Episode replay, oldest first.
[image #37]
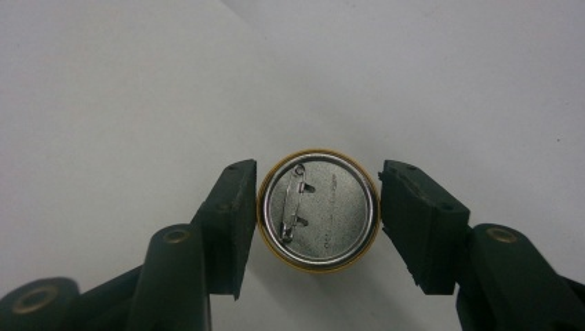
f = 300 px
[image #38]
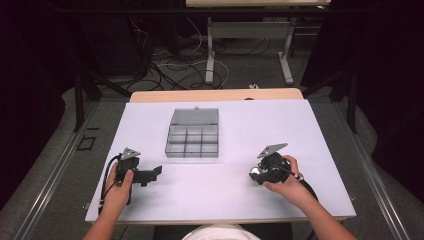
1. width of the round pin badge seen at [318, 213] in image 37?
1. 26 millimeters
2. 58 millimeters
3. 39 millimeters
3
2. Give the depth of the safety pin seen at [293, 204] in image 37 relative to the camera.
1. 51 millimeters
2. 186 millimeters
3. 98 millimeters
3
